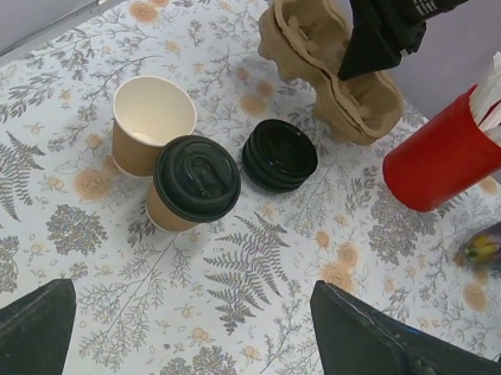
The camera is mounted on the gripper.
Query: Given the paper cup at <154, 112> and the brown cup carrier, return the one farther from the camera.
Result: The brown cup carrier
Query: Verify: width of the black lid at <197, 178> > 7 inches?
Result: No
